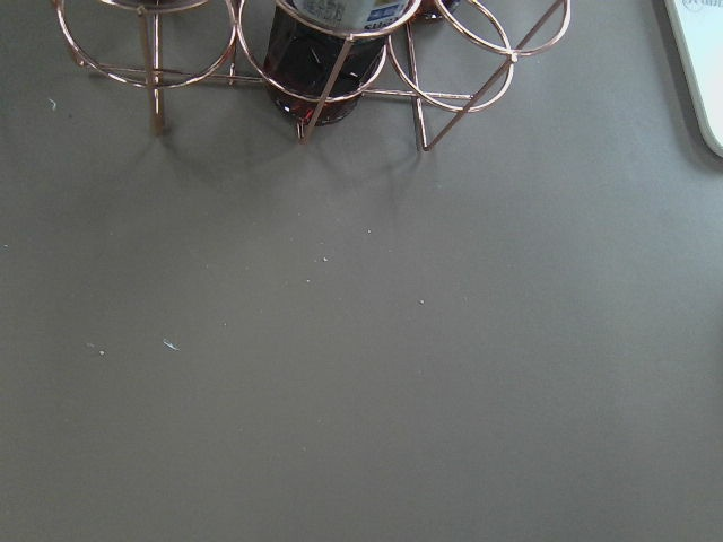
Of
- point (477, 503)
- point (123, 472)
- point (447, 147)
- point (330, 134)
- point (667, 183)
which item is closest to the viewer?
point (123, 472)

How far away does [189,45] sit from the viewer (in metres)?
0.341

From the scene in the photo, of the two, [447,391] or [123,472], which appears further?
[447,391]

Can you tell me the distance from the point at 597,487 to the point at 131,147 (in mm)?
377

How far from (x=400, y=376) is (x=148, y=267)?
0.547 ft

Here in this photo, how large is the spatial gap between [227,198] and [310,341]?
10.3 cm

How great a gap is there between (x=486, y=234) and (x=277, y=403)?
0.188 meters

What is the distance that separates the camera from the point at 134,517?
275 millimetres

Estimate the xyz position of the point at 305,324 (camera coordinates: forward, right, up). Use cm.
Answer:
(32.5, -3.5, -3.1)

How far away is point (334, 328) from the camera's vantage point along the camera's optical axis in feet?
1.083

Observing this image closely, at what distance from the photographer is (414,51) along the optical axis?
1.293 ft

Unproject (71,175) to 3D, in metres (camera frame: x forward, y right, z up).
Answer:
(0.302, -0.167, 0.057)

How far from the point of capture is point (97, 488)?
0.273 metres

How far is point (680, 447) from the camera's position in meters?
0.390

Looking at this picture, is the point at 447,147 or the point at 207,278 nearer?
the point at 207,278

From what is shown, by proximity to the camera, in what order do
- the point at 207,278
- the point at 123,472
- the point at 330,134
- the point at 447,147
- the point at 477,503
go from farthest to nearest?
the point at 447,147 > the point at 330,134 > the point at 477,503 > the point at 207,278 > the point at 123,472

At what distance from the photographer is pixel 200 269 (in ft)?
1.026

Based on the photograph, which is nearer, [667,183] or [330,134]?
[330,134]

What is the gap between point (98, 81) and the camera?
12.53 inches

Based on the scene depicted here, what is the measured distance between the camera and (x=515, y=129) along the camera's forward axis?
1.337 feet

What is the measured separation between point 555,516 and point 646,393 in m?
0.119

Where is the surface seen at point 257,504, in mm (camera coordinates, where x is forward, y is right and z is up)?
(294, -59, -129)

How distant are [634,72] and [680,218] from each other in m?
0.135
